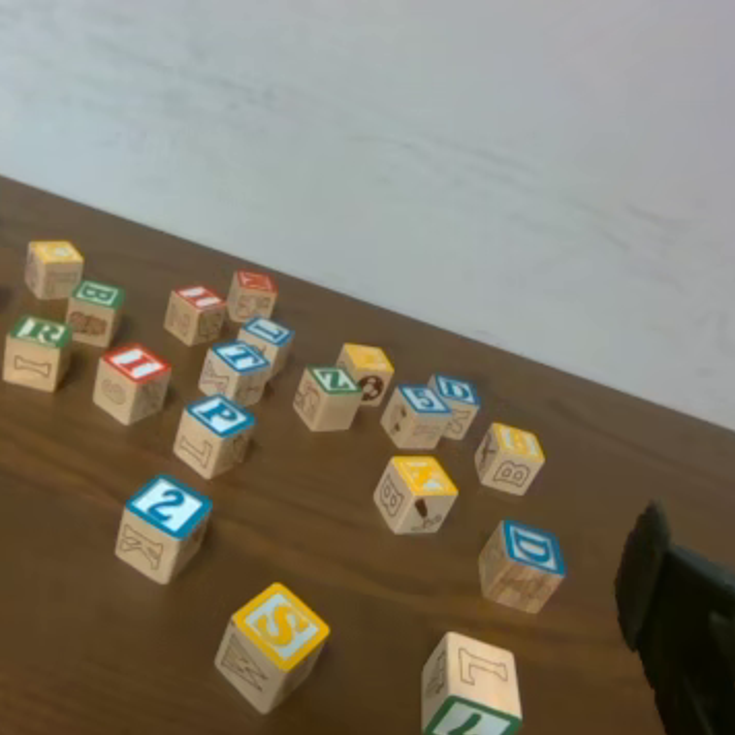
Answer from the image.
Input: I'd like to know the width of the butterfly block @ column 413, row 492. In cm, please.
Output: 4
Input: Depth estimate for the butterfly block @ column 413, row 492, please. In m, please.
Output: 0.35
